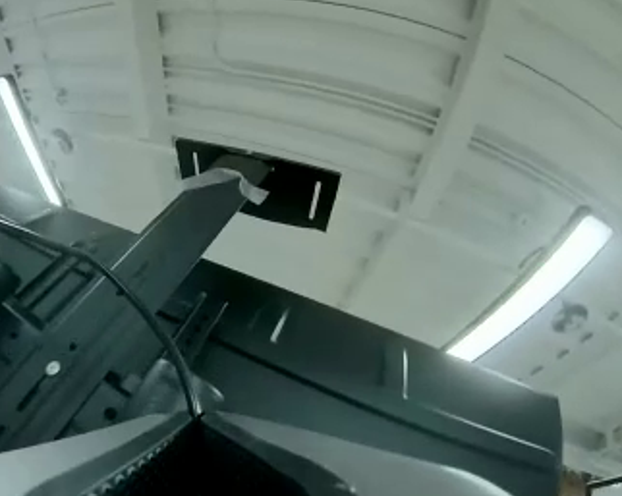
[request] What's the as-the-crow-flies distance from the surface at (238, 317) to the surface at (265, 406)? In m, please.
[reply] 0.109 metres.
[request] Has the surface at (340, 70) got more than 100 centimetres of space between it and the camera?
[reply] Yes.
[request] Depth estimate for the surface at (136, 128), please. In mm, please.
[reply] 1421 millimetres.
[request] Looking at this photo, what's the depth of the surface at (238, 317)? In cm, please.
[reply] 32.4 centimetres.
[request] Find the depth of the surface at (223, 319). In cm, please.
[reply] 31.5 centimetres.
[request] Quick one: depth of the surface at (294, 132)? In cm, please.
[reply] 151.0 centimetres.
